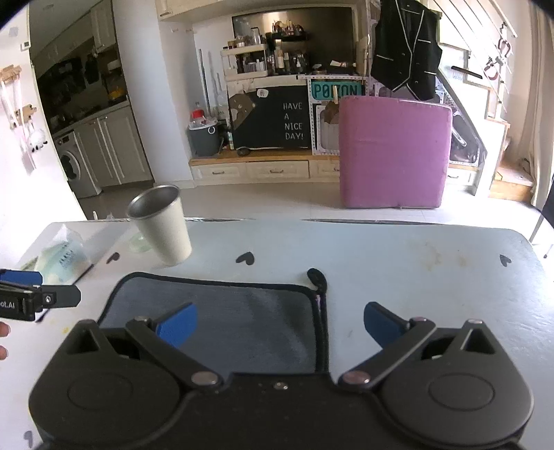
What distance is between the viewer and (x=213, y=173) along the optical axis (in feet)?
6.648

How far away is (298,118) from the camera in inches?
67.03

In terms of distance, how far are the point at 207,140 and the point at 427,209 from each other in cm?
177.8

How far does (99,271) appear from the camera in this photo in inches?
14.87

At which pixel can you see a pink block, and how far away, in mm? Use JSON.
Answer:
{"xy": [393, 152], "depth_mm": 1438}

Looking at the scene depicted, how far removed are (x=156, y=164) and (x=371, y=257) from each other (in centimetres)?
222.2

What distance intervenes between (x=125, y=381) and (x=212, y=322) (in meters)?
0.248

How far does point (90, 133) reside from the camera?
185.8 centimetres

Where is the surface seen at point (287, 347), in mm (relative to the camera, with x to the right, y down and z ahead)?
(5, 111, 253)

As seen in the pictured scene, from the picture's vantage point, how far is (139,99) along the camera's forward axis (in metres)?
1.635

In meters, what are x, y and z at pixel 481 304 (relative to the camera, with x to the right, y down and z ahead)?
(0.266, 0.086, 0.261)

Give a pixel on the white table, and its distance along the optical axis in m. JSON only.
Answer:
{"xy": [416, 263], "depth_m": 0.332}

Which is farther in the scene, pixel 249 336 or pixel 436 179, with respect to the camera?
pixel 436 179

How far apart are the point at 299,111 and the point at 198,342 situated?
1750 mm

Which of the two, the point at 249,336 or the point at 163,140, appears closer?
the point at 249,336

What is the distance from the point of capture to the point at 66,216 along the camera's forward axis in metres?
0.940

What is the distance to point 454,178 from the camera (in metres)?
1.748

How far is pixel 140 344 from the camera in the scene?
6.8 cm
